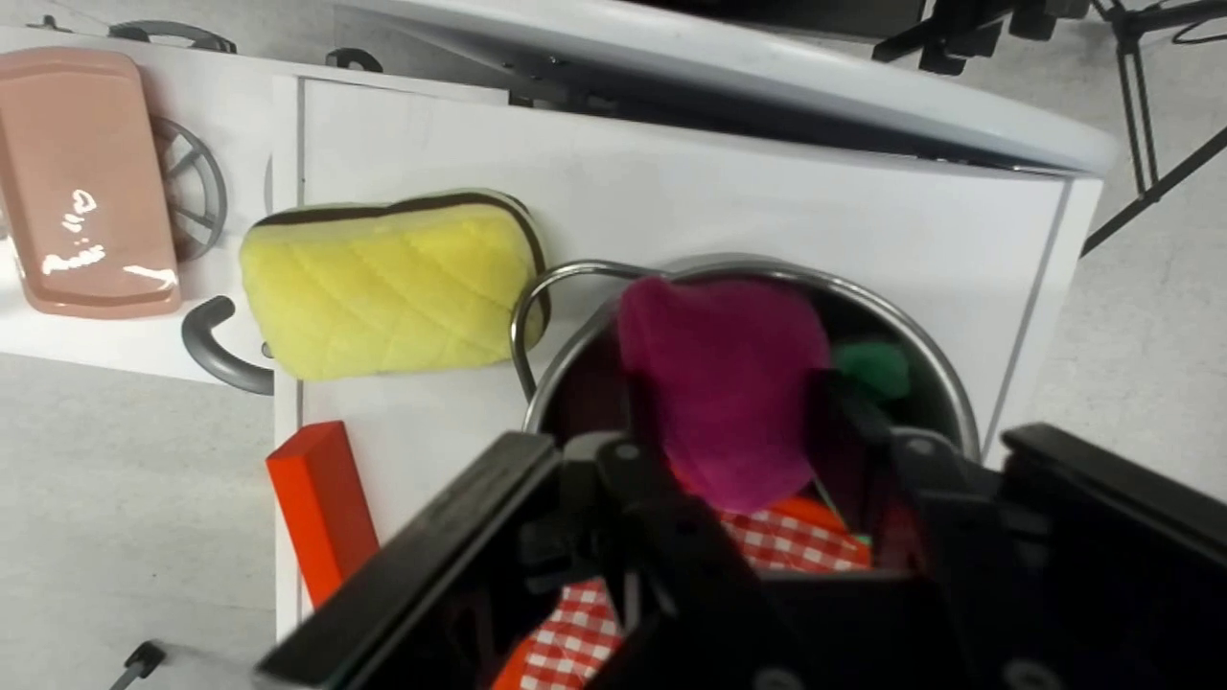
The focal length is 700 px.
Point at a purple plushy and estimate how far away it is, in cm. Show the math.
Location: (724, 350)
Endpoints: (724, 278), (724, 511)
Size in pixels = 511 - 278 = 233 px
Real size ≈ 5.7 cm
Depth = focal length × real size / size in pixels = 700 × 5.7 / 233 = 17.1 cm
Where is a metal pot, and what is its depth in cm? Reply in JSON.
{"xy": [958, 398], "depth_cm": 17.4}
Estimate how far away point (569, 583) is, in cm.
12.3
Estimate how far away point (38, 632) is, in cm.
137.7
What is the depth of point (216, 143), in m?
0.615
